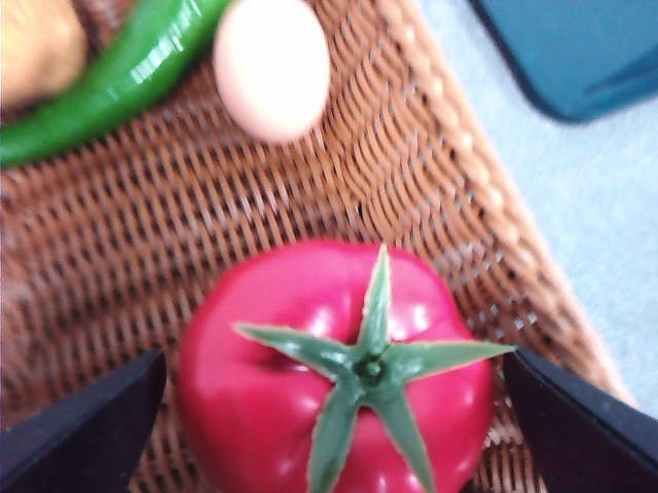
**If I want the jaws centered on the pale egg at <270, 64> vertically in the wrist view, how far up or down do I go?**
2.9 in up

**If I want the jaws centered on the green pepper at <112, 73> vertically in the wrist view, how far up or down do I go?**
2.8 in up

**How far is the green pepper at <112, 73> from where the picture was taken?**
6.9 in

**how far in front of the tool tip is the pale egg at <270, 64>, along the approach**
2.8 in

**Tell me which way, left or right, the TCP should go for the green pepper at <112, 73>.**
left

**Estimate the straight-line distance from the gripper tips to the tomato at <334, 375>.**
0.8 in

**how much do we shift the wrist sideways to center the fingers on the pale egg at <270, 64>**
1.0 in left

